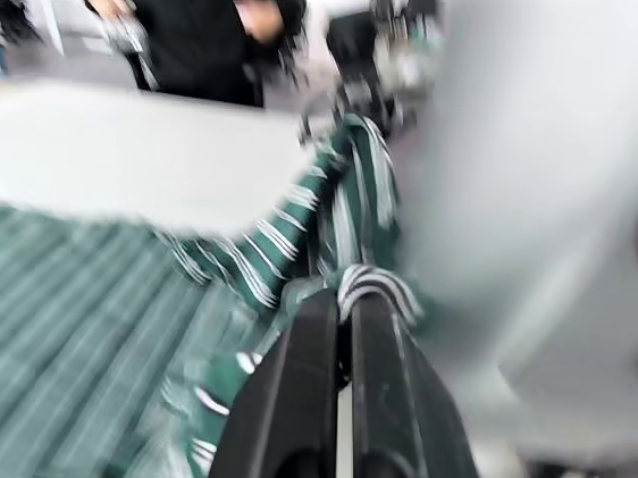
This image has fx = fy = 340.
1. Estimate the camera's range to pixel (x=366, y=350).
It's roughly 64 mm from the lens.
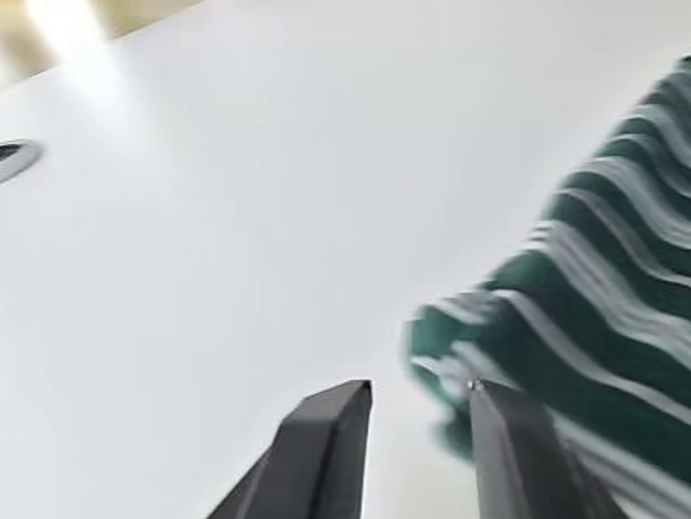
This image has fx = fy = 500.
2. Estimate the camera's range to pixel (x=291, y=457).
It's roughly 67 mm from the lens.
